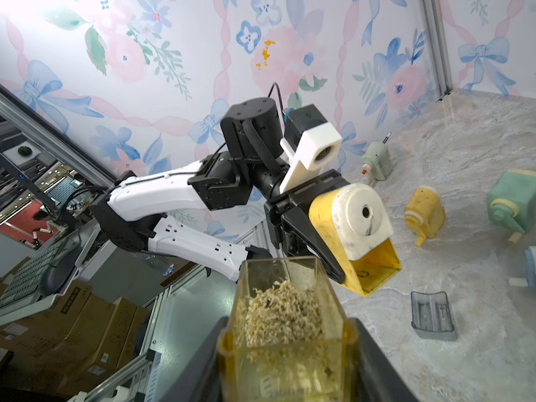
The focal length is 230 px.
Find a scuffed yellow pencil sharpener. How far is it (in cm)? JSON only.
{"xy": [423, 208], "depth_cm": 42.8}
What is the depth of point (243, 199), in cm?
34.6
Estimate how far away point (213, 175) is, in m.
0.329
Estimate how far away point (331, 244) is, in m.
0.199
